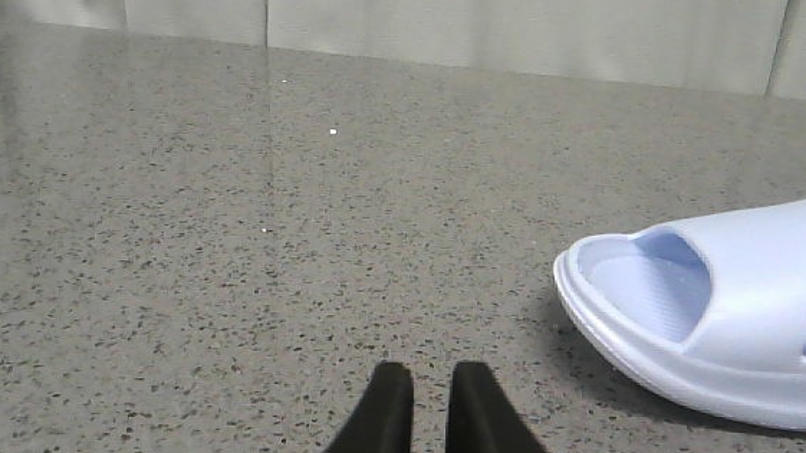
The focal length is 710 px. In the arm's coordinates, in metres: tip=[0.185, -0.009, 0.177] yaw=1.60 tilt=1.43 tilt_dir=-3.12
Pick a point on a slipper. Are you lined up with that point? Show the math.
Slipper: at (749, 311)
Spot straight below the gripper: below the picture
Error right in the picture ≈ 0.105 m
Error up in the picture ≈ 0.096 m
Picture right, in the arm's axes = (cos(yaw), sin(yaw)) = (cos(1.60), sin(1.60)) = (-0.029, 1.000)
Picture up, in the arm's axes = (-sin(yaw), cos(yaw)) = (-1.000, -0.029)
Move = error right * picture right + error up * picture up = 0.105 * (-0.029, 1.000) + 0.096 * (-1.000, -0.029) = (-0.099, 0.102) m
Goal = tip + move = (0.185, -0.009) + (-0.099, 0.102) = (0.086, 0.093) m
Length of the move = sqrt((-0.099)^2 + 0.102^2) = 0.142 m
Lined up (within 0.02 m)? 0.142 >= 0.02, so no
